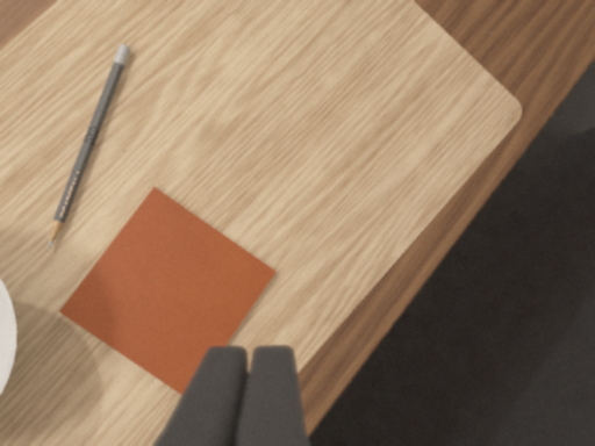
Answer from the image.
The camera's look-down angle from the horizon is 80°.
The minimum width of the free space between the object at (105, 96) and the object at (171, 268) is 30 millimetres.
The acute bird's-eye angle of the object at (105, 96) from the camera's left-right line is 73°.
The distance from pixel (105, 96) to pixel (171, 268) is 125 millimetres.
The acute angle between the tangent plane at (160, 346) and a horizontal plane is 0°.
